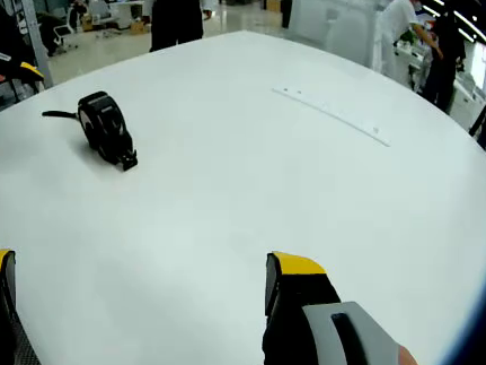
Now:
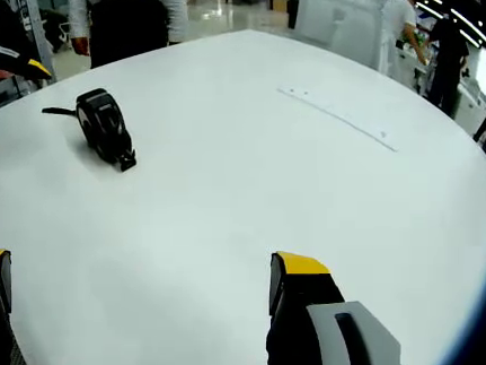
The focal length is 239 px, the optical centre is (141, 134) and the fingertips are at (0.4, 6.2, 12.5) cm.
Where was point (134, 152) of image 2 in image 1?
[136, 152]
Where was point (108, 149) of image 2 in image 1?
[110, 150]
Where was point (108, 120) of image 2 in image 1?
[110, 122]
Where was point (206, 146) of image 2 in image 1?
[205, 145]
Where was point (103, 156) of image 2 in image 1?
[105, 157]
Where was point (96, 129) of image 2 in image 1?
[98, 130]
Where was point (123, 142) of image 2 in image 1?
[124, 143]
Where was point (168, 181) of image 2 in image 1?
[169, 180]
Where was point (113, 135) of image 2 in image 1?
[114, 136]
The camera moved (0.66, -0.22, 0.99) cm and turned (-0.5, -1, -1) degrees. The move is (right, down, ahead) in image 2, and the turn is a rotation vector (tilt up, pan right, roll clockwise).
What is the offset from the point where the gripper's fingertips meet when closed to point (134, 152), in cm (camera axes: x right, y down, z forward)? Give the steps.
Same point in image 1: (136, 152)
Lens distortion: small
Without the rotation = (136, 152) rotated by (0.5, 1, 1) degrees = (140, 150)
Shift in x = 140 − 134 = 6 px, too small to triangulate
Depth by eye ≈ 32.3 cm
Right of the camera = (x − centre x) × depth ÷ focal length = (134 − 141) × 32.3 ÷ 239 = -0.9 cm
Down from the camera = (y − centre y) × depth ÷ focal length = (152 − 134) × 32.3 ÷ 239 = 2.4 cm
From the fingertips = (right, down, depth) − fingertips = (-0.9, 2.4, 32.3) − (0.4, 6.2, 12.5) = (-1.3, -3.8, 19.8) cm
Would the fingertips close on that exact spot? no
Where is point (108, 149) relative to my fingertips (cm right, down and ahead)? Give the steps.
Same point in image 1: (110, 150)
Lens distortion: small
Without the rotation = (110, 150) rotated by (0.5, 1, 1) degrees = (114, 147)
Shift in x = 114 − 108 = 6 px, too small to triangulate
Depth by eye ≈ 31.6 cm
Right of the camera = (x − centre x) × depth ÷ focal length = (108 − 141) × 31.6 ÷ 239 = -4.4 cm
Down from the camera = (y − centre y) × depth ÷ focal length = (149 − 134) × 31.6 ÷ 239 = 2.0 cm
From the fingertips = (right, down, depth) − fingertips = (-4.4, 2.0, 31.6) − (0.4, 6.2, 12.5) = (-4.8, -4.2, 19.1) cm
Would the fingertips close on that exact spot? no
